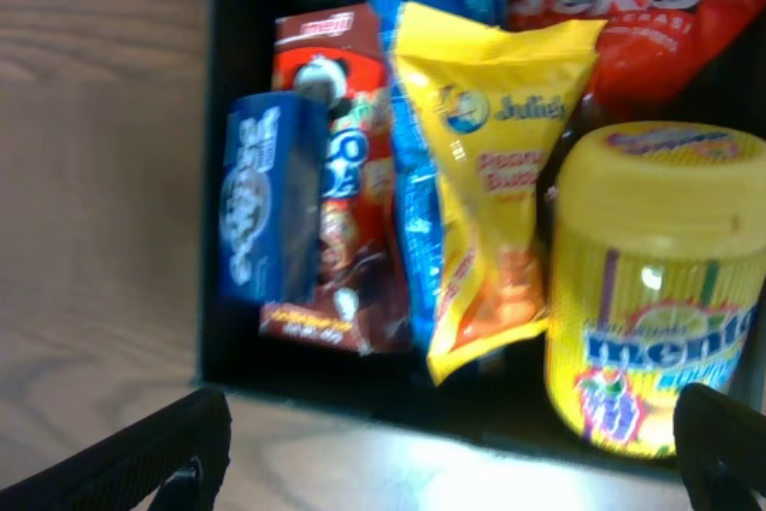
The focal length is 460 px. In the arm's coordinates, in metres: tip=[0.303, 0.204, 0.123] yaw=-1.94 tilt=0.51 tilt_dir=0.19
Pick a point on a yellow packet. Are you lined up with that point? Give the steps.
Yellow packet: pixel (492, 80)
Spot straight below the gripper: (501, 352)
Gap right in the picture ≈ -0.001 m
Gap up in the picture ≈ 0.090 m
Picture right, in the arm's axes = (cos(yaw), sin(yaw)) = (cos(-1.94), sin(-1.94)) = (-0.361, -0.933)
Picture up, in the arm's axes = (-sin(yaw), cos(yaw)) = (0.933, -0.361)
Move = gap right * picture right + gap up * picture up = -0.001 * (-0.361, -0.933) + 0.090 * (0.933, -0.361) = (0.084, -0.032) m
Target = tip + move = (0.303, 0.204) + (0.084, -0.032) = (0.387, 0.172) m
Distance to move = sqrt(0.084^2 + (-0.032)^2) = 0.090 m
Lined up (within 0.02 m)? 0.090 >= 0.02, so no
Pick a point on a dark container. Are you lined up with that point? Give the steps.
Dark container: pixel (488, 410)
Spot straight below the gripper: (501, 352)
Gap right in the picture ≈ -0.005 m
Gap up in the picture ≈ -0.022 m
Picture right, in the arm's axes = (cos(yaw), sin(yaw)) = (cos(-1.94), sin(-1.94)) = (-0.361, -0.933)
Picture up, in the arm's axes = (-sin(yaw), cos(yaw)) = (0.933, -0.361)
Move = gap right * picture right + gap up * picture up = -0.005 * (-0.361, -0.933) + (-0.022) * (0.933, -0.361) = (-0.019, 0.013) m
Target = tip + move = (0.303, 0.204) + (-0.019, 0.013) = (0.284, 0.217) m
Distance to move = sqrt((-0.019)^2 + 0.013^2) = 0.023 m
Lined up (within 0.02 m)? 0.023 >= 0.02, so no
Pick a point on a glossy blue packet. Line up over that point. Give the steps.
Glossy blue packet: pixel (277, 132)
Spot straight below the gripper: (501, 352)
Gap right in the picture ≈ -0.079 m
Gap up in the picture ≈ 0.077 m
Picture right, in the arm's axes = (cos(yaw), sin(yaw)) = (cos(-1.94), sin(-1.94)) = (-0.361, -0.933)
Picture up, in the arm's axes = (-sin(yaw), cos(yaw)) = (0.933, -0.361)
Move = gap right * picture right + gap up * picture up = -0.079 * (-0.361, -0.933) + 0.077 * (0.933, -0.361) = (0.100, 0.046) m
Target = tip + move = (0.303, 0.204) + (0.100, 0.046) = (0.403, 0.250) m
Distance to move = sqrt(0.100^2 + 0.046^2) = 0.110 m
Lined up before the move (within 0.02 m)? 0.110 >= 0.02, so no
